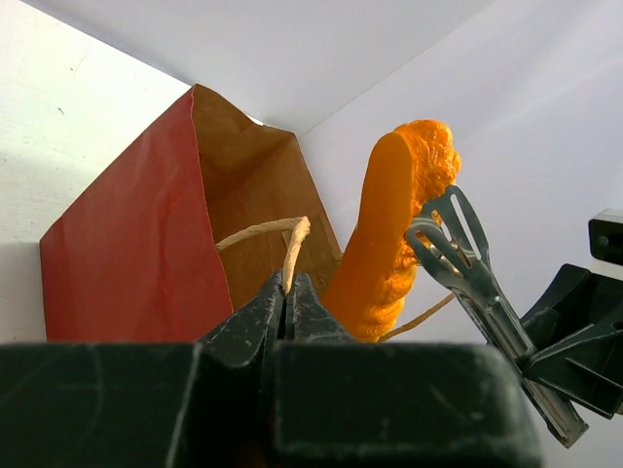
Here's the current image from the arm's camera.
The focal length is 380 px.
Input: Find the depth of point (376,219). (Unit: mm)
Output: About 211 millimetres.
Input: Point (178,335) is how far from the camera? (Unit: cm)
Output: About 21.2 centimetres.
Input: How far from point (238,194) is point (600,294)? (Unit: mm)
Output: About 326 millimetres.
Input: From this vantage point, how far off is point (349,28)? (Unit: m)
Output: About 0.758 metres.
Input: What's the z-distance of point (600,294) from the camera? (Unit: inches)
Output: About 12.2 inches.
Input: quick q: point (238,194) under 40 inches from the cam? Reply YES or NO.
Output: YES.
